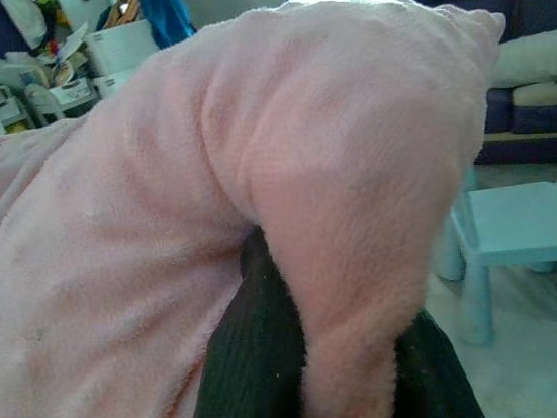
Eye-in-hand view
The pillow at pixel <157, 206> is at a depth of 9.5 cm.
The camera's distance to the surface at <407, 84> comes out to 6.9 cm.
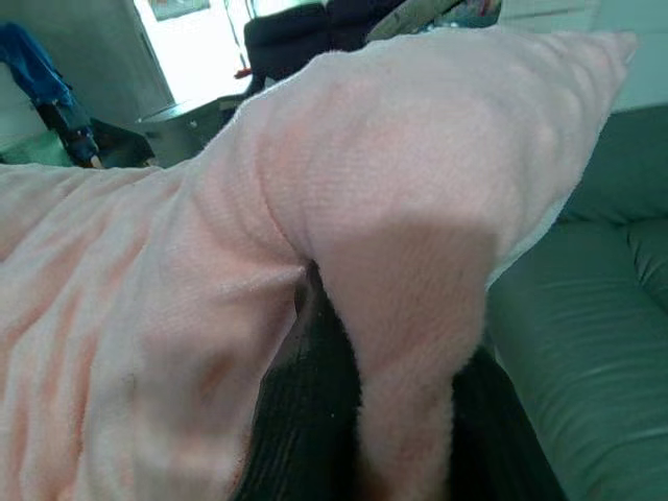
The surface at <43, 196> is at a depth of 18.8 cm.
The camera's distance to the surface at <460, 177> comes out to 6.6 cm.
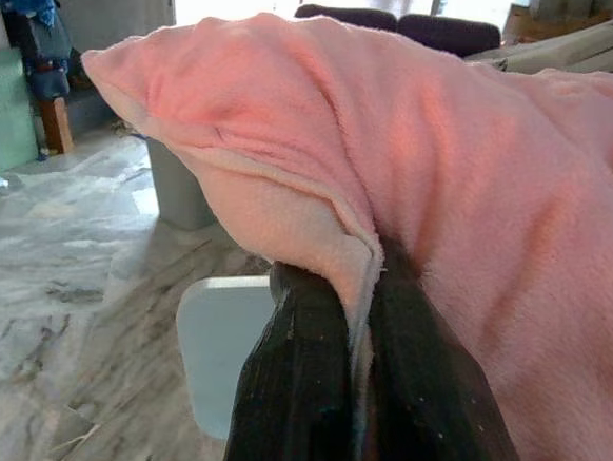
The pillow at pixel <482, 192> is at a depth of 9.2 cm.
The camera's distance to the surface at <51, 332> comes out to 125.7 cm.
